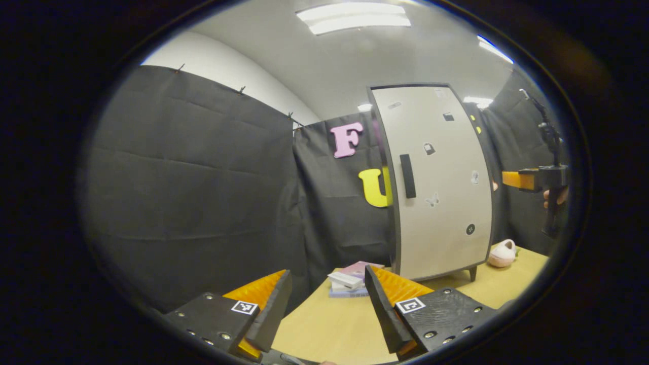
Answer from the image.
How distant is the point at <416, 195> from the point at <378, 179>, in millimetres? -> They're about 724 millimetres apart.
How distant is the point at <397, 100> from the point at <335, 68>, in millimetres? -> They're about 2144 millimetres apart.
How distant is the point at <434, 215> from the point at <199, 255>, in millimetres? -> They're about 966 millimetres apart.
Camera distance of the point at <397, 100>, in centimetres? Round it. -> Somewhere near 52 centimetres.
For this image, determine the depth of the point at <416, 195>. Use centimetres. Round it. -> About 45 centimetres from the camera.
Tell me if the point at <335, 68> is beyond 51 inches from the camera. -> yes
